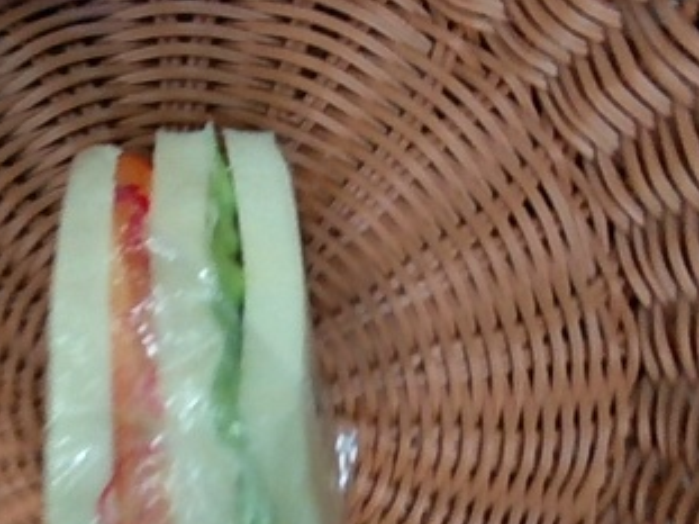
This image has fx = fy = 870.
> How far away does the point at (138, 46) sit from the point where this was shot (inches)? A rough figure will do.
8 inches
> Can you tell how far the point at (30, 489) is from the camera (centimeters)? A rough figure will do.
23 centimeters
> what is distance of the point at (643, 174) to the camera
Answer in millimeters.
210 millimeters
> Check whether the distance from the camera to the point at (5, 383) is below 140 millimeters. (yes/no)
no
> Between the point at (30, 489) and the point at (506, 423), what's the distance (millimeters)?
130 millimeters
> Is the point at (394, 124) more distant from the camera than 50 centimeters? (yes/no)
no
